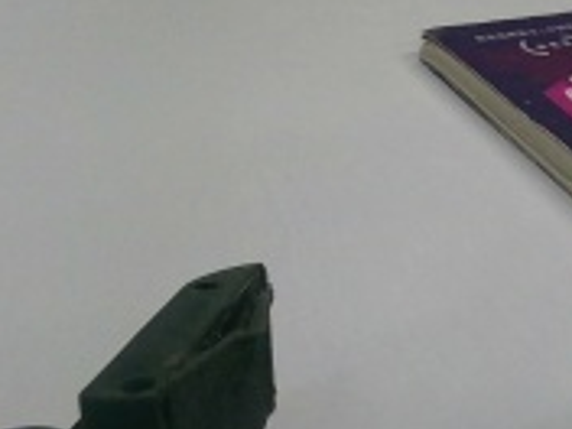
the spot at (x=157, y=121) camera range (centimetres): 25
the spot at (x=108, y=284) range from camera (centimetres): 19
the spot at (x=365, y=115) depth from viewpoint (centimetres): 25
